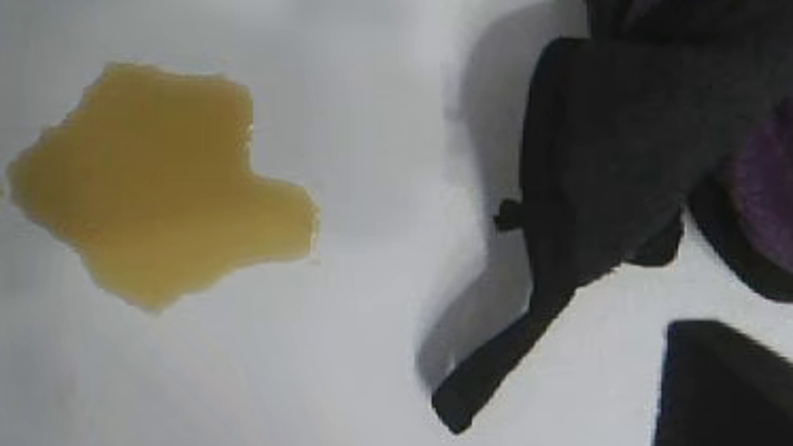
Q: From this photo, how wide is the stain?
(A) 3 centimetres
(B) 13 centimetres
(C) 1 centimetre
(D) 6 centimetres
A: D
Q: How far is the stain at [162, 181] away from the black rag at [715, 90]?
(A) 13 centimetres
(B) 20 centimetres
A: A
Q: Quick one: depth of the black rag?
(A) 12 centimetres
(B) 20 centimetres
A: B
